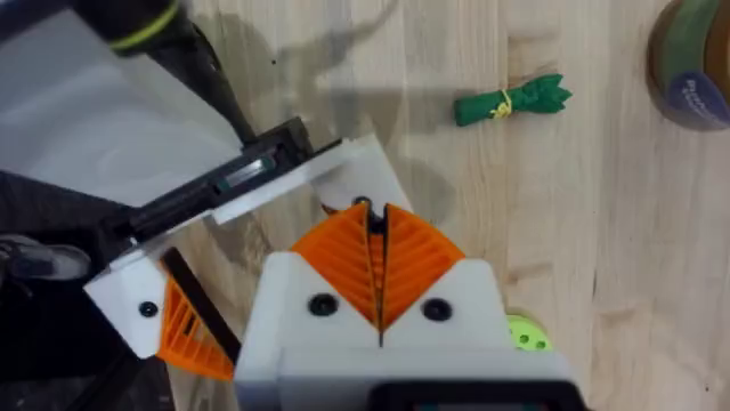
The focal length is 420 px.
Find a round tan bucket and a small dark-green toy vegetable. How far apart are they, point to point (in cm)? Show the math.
Round tan bucket: pixel (694, 56), depth ≈ 32.0 cm
Small dark-green toy vegetable: pixel (514, 101), depth ≈ 36.4 cm
Gap across the image ≈ 12.5 cm
Depth gap = 36.4 − 32.0 = 4.4 cm
Straight-line distance = √(gap across the image² + depth gap²) = √(12.5² + 4.4²) = 13.3 cm
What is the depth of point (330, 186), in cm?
20.7
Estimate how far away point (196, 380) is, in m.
0.441
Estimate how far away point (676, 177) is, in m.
0.407
